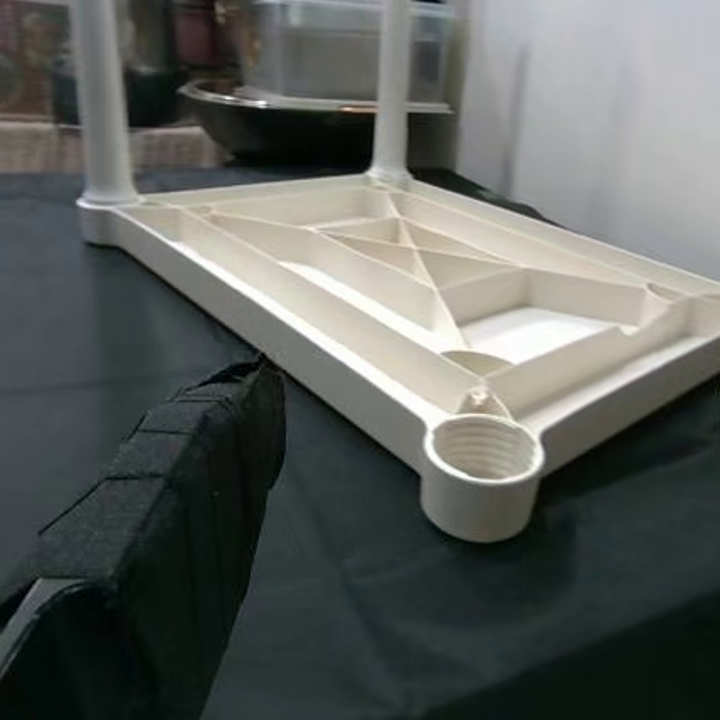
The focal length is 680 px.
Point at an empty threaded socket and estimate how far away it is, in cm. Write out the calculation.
Pixel: (481, 458)
Edges: (476, 538), (488, 416)
Apparent size = √((488 - 476)² + (538 - 416)²) = 123 px
Real size ≈ 5.7 cm
Distance from the camera = focal length · real size / apparent size = 680 · 5.7 / 123 = 31.5 cm
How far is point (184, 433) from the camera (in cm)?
7.7
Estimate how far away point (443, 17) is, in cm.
92.9
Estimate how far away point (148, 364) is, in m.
0.408
